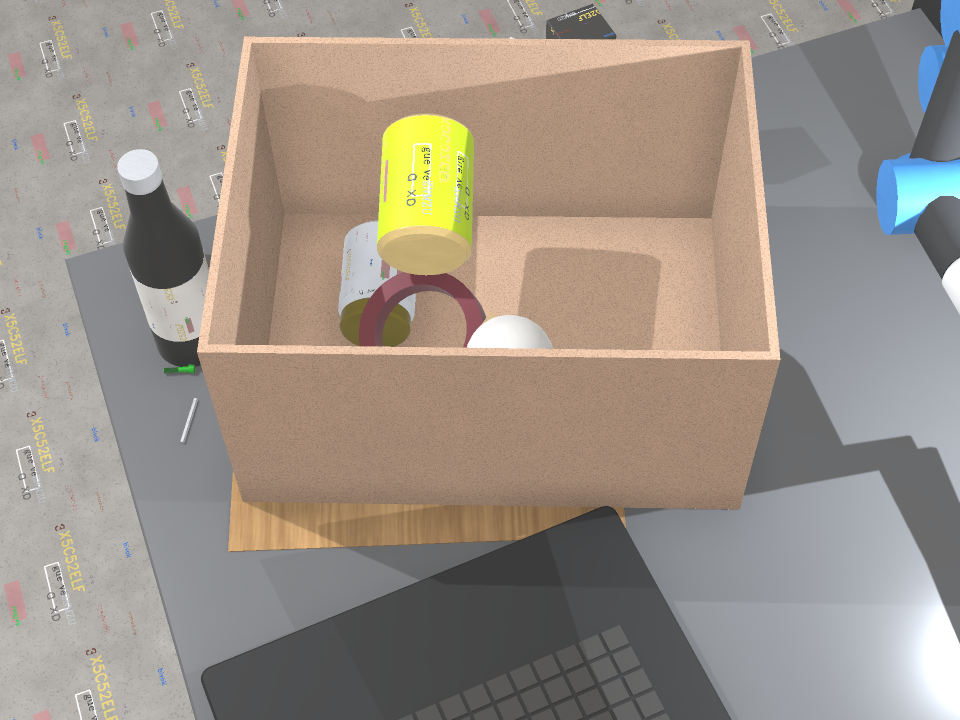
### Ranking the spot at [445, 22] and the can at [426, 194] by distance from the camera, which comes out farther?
The spot at [445, 22].

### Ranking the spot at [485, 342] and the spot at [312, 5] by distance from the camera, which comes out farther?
The spot at [312, 5].

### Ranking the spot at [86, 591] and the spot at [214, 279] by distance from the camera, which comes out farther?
The spot at [86, 591].

